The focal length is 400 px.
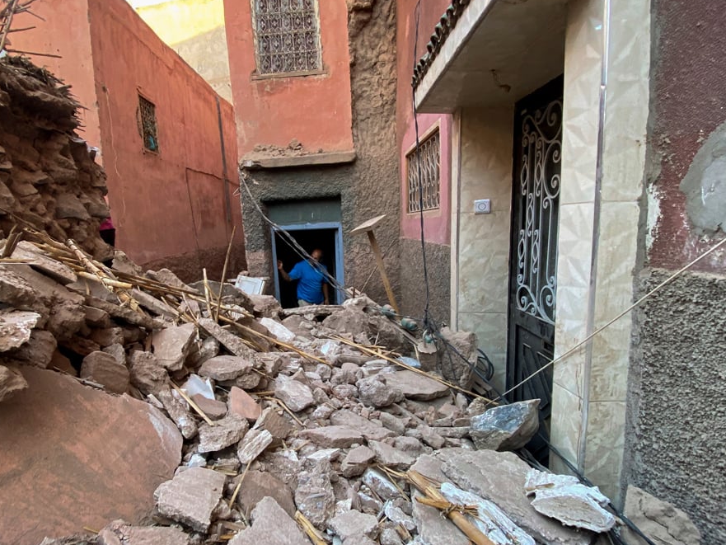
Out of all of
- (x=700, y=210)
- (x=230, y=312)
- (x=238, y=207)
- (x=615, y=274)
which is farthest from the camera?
(x=238, y=207)

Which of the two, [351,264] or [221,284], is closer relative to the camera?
[221,284]

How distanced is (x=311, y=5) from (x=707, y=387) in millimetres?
7874

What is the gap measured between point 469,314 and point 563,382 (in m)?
1.85

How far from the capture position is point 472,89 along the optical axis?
10.7ft

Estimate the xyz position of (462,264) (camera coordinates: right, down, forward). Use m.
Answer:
(0.92, -0.08, 3.93)

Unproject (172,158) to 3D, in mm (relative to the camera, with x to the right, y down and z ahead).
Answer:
(-4313, -2561, 8435)

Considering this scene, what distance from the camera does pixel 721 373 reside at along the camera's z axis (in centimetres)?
151

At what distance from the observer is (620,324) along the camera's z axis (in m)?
1.92

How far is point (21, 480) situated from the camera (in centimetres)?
124

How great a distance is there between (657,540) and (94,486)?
2.17 metres

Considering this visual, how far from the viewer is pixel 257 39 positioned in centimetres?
702

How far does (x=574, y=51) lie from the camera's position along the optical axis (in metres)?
2.02

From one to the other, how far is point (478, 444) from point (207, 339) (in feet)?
5.77

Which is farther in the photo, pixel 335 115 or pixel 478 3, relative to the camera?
pixel 335 115

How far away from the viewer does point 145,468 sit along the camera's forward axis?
4.91ft

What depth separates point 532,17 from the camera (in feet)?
7.31

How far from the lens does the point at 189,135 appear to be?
9.59 m

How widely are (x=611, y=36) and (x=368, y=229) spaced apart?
287cm

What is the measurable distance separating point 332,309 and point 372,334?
935 mm

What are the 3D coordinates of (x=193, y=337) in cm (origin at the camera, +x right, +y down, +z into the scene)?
(-103, 39, 227)

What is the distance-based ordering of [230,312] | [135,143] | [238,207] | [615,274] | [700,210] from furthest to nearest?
1. [238,207]
2. [135,143]
3. [230,312]
4. [615,274]
5. [700,210]

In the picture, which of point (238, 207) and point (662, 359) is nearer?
point (662, 359)
